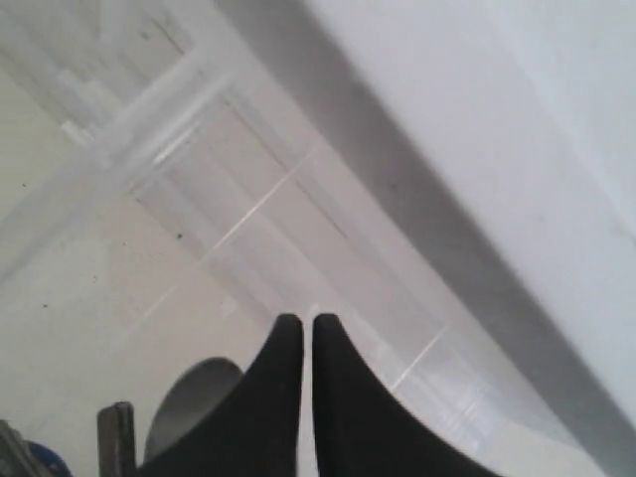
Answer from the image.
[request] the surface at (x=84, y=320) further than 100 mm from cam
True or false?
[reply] True.
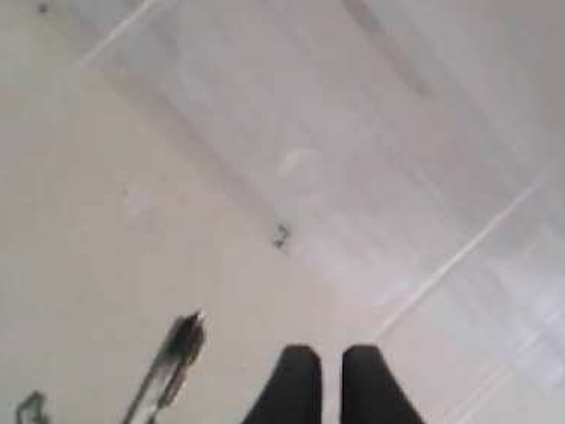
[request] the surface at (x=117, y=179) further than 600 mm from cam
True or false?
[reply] False.
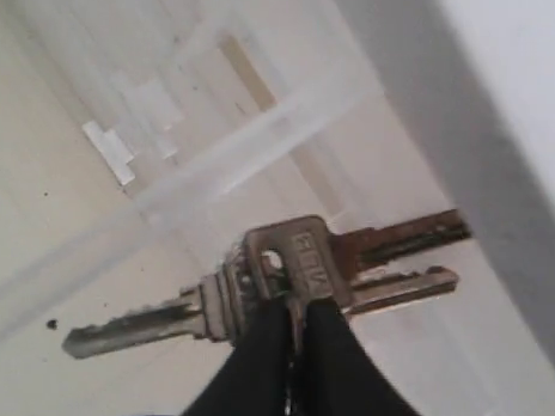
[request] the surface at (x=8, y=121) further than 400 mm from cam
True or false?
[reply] False.
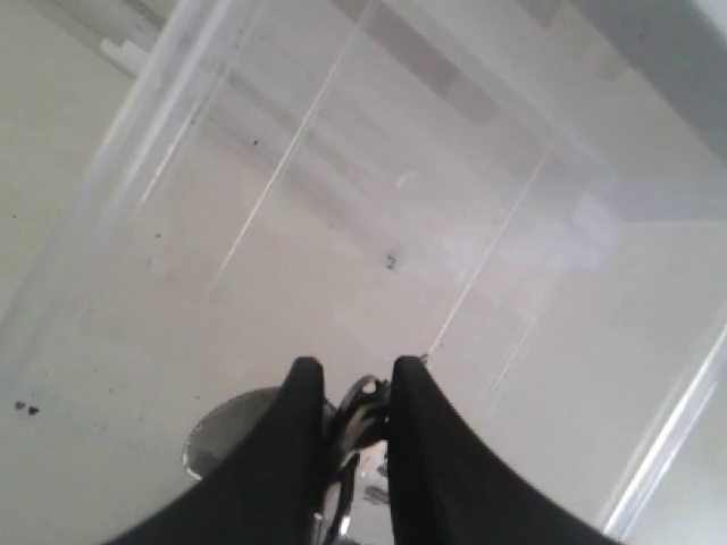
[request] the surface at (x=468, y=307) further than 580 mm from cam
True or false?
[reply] False.
